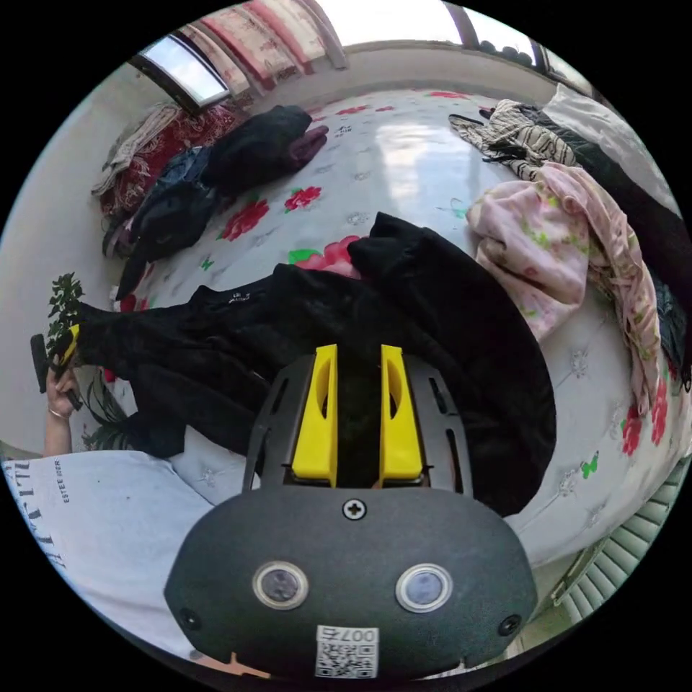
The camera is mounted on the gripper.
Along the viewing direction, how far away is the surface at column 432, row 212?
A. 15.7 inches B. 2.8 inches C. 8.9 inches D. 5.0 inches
C. 8.9 inches
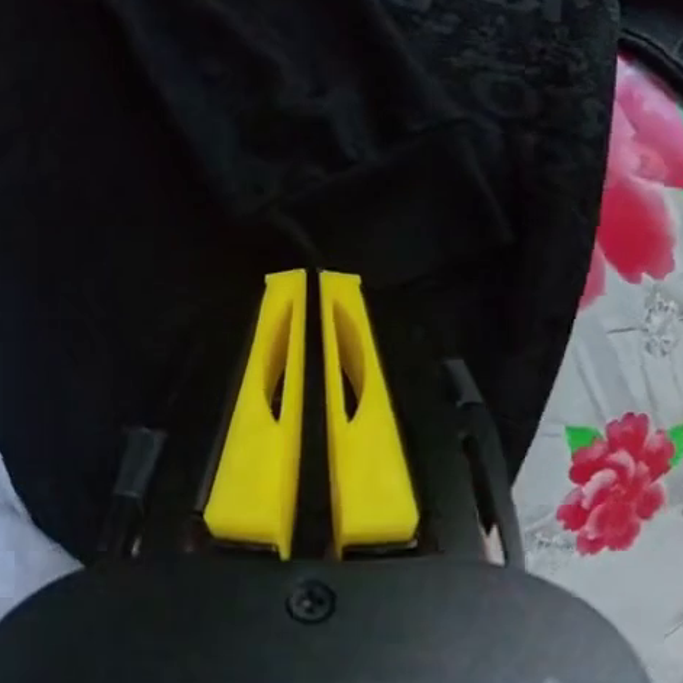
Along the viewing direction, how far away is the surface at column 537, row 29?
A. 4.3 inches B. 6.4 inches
B. 6.4 inches
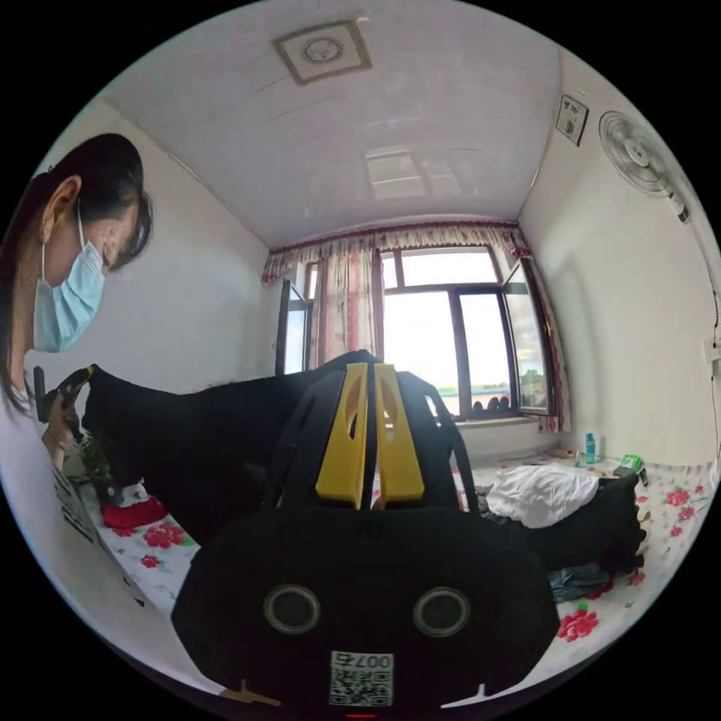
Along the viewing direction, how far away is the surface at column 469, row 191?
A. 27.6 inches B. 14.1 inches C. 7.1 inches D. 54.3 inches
D. 54.3 inches
